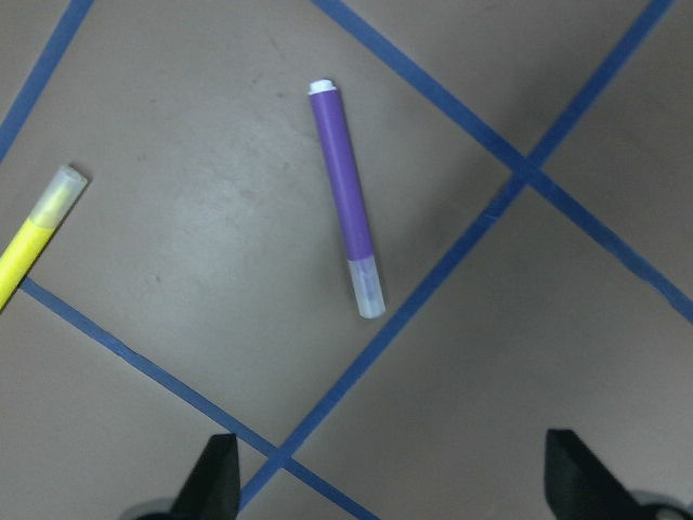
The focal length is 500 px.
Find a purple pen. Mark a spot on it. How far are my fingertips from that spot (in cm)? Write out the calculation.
Where the fingertips would meet: at (388, 442), depth ≈ 16.0 cm
Purple pen: at (326, 100), depth ≈ 25.7 cm
Forward = object depth - fingertip depth = 25.7 - 16.0 = 9.7 cm
Right of the fingertips ≈ -2.4 cm
Down from the fingertips ≈ -14.0 cm
Distance = √(forward² + right² + down²) = √(9.7² + (-2.4)² + (-14.0)²) = 17.2 cm
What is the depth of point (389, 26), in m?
0.251
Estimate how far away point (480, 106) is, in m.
0.260
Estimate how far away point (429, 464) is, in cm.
31.5
